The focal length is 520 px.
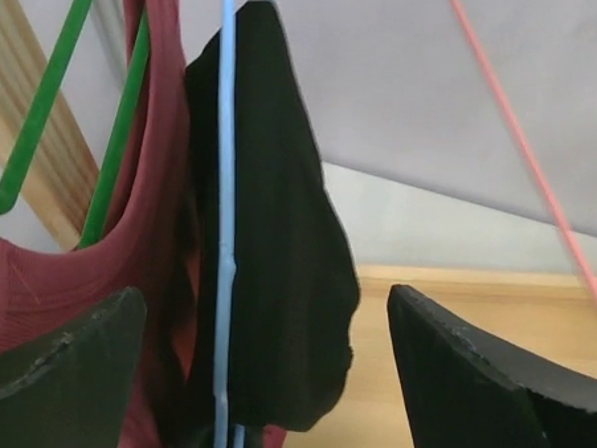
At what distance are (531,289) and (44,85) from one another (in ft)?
1.759

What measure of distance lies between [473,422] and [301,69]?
0.550 meters

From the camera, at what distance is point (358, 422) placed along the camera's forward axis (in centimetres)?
51.9

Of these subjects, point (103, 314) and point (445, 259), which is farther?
point (445, 259)

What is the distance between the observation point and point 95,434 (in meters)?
0.108

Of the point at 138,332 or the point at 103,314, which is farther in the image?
the point at 138,332

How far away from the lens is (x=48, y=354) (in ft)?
0.302

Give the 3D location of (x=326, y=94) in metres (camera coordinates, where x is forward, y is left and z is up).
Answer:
(0.616, -0.032, 0.152)

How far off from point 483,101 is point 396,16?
0.132 meters

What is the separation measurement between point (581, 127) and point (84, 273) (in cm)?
52.5

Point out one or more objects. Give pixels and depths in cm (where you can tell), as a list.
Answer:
- dark red garment (43, 301): 16.4 cm
- light-blue wire hanger (224, 180)
- black trousers (287, 222)

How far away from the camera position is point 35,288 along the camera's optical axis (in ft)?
0.522

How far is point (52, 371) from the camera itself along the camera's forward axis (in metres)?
0.086

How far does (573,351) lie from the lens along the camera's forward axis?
22.32 inches

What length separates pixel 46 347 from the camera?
0.315 ft

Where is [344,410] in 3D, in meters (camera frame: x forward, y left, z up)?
(0.525, -0.047, -0.190)

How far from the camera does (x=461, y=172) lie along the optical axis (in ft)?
2.130

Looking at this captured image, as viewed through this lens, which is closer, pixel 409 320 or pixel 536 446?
pixel 536 446
